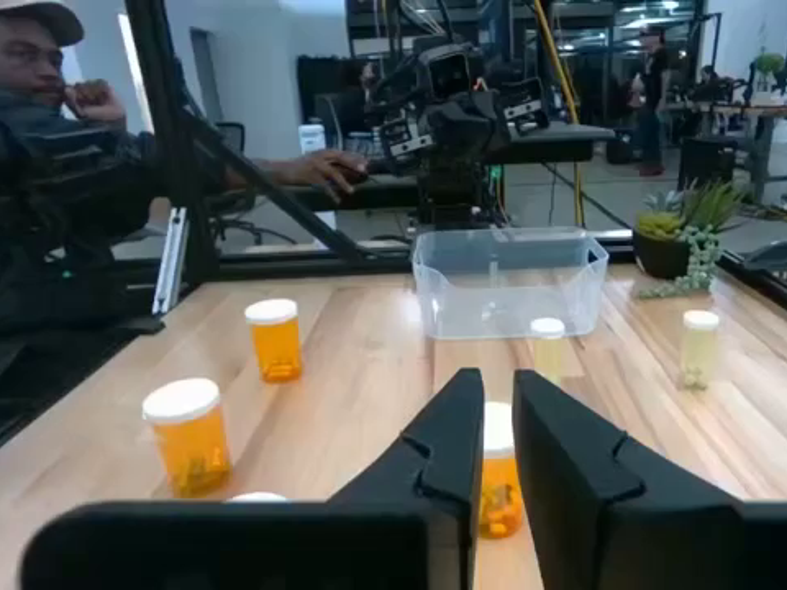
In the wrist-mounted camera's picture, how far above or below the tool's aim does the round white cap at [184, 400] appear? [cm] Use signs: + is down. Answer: 12.0
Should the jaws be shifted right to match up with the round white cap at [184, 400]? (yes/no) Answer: No
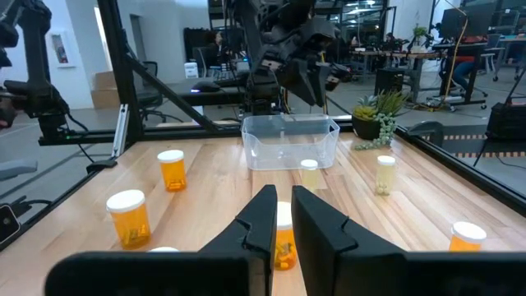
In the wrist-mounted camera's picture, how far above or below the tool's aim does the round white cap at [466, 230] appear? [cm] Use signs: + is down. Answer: 11.1
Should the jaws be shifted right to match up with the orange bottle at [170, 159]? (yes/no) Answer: No
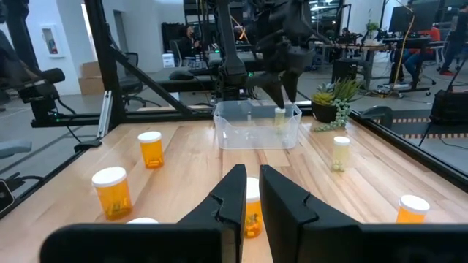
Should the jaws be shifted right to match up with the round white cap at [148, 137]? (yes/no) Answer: No
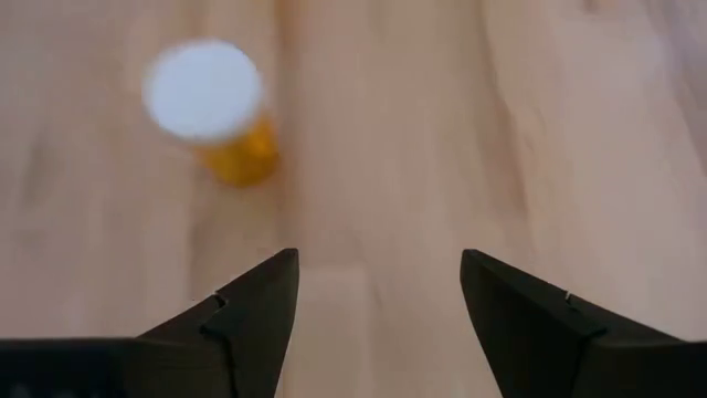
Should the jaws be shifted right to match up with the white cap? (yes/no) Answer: No
